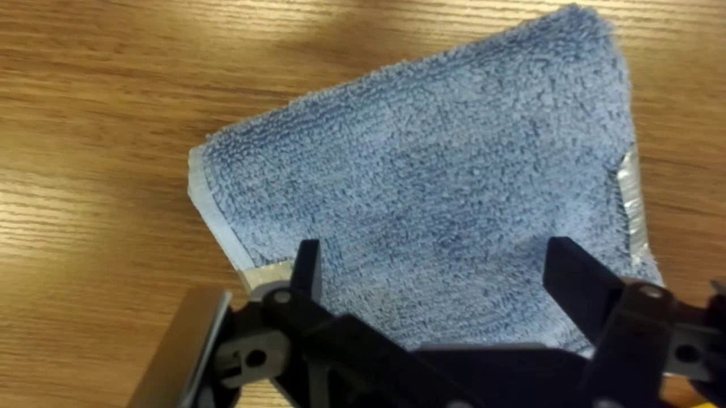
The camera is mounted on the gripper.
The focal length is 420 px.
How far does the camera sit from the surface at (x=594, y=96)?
0.151 meters
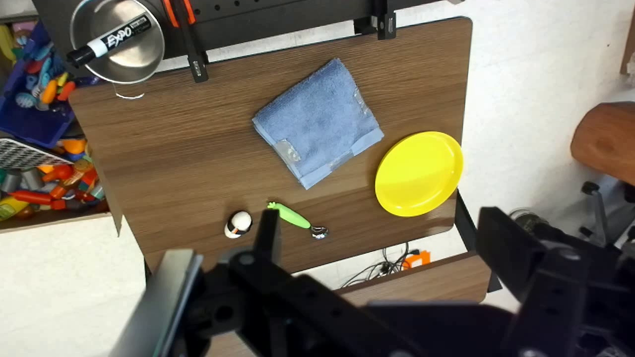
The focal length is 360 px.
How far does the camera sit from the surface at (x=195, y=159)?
0.597 meters
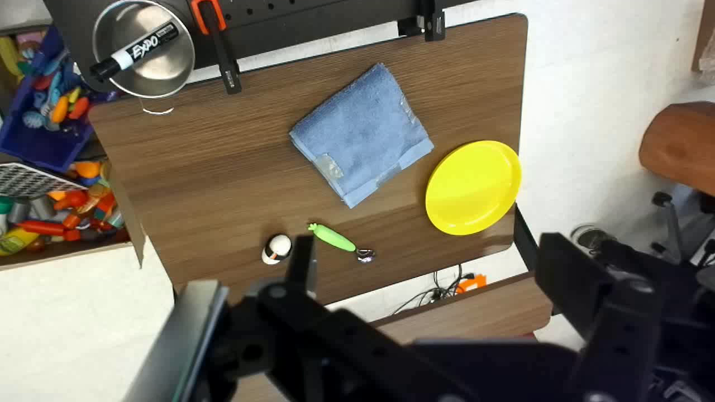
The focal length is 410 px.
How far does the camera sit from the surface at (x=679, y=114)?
1.552 meters
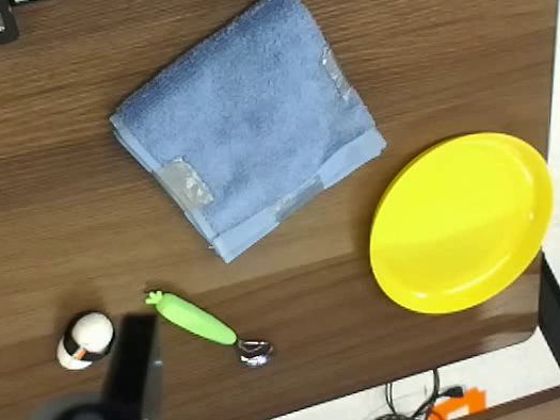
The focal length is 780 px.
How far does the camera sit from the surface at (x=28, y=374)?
0.680 meters
